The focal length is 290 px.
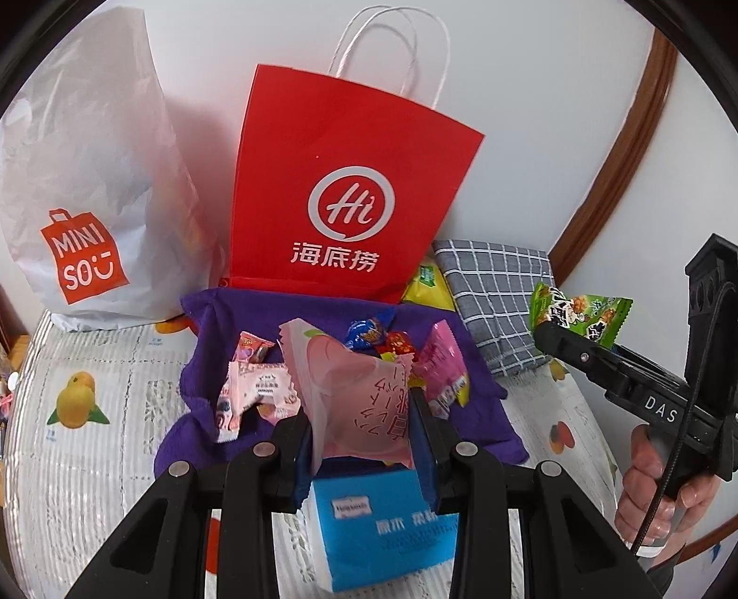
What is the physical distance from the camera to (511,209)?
488 millimetres

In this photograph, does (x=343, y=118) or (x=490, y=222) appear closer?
(x=343, y=118)

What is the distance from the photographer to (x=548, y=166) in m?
0.434

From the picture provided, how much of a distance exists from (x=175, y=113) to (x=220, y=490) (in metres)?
0.366

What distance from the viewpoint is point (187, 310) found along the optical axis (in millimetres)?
258

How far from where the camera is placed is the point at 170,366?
0.774 feet

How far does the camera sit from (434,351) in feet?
0.957

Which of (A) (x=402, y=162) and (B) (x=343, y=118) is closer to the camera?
(B) (x=343, y=118)

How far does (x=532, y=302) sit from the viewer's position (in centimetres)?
18.3

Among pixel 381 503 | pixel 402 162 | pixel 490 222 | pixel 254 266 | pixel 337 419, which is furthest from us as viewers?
pixel 490 222

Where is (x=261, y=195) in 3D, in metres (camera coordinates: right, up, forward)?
(-0.096, 0.096, 0.238)

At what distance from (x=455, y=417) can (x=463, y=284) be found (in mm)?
200

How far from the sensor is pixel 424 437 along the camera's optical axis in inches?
3.11

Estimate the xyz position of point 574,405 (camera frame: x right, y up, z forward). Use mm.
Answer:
(383, -187, 406)

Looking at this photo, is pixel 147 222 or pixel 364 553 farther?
pixel 147 222

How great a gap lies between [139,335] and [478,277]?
49.2 centimetres

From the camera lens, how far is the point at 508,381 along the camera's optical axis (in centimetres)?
39.7

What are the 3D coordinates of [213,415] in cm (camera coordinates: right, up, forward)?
(-12.6, -9.2, 19.5)

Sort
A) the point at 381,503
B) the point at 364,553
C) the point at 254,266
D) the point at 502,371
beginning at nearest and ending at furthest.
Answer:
the point at 364,553 → the point at 381,503 → the point at 254,266 → the point at 502,371

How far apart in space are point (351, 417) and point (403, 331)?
0.267 metres

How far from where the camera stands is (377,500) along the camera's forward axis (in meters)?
0.166

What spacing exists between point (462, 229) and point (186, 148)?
1.469ft

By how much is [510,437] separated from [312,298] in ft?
0.923
